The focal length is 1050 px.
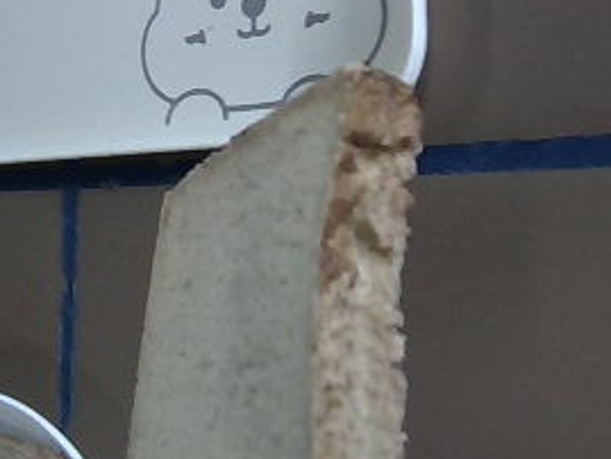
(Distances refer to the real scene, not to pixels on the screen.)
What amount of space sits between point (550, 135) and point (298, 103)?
182 millimetres

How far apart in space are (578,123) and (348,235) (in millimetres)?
190

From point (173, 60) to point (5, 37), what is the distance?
0.346ft

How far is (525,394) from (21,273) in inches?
9.17

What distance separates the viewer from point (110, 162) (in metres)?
0.429

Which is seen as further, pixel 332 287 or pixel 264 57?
pixel 264 57

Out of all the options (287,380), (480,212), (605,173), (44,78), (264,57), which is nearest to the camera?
(287,380)

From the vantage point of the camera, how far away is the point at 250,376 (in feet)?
0.496

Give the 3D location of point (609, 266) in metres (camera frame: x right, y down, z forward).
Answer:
(0.089, 0.011, 0.314)

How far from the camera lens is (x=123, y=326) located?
42.1 cm

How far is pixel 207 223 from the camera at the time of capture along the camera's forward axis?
16.6cm

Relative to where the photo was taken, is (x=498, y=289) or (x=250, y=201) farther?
(x=498, y=289)

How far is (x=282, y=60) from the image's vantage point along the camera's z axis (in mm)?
379

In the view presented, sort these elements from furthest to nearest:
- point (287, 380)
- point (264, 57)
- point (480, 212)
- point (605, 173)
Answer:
point (264, 57) > point (480, 212) > point (605, 173) > point (287, 380)

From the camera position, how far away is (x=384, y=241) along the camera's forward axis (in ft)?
0.497

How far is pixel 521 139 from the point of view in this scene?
0.330 m

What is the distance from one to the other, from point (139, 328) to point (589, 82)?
198mm

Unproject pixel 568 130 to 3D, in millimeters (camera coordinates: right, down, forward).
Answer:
(80, -30, 321)

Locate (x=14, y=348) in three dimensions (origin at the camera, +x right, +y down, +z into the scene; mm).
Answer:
(-127, 52, 458)

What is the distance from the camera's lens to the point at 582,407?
1.042ft

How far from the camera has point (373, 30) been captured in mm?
357

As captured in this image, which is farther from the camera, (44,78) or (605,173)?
(44,78)

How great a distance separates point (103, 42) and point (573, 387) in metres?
0.235
